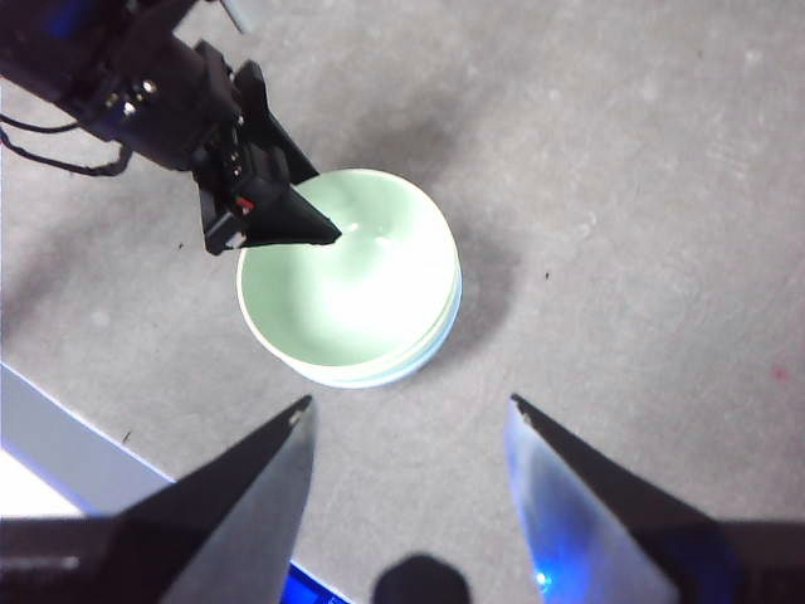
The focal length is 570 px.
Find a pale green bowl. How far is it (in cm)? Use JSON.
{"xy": [340, 308], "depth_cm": 40.1}
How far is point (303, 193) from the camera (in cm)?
37.4
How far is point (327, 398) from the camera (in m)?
0.40
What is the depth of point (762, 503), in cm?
33.6
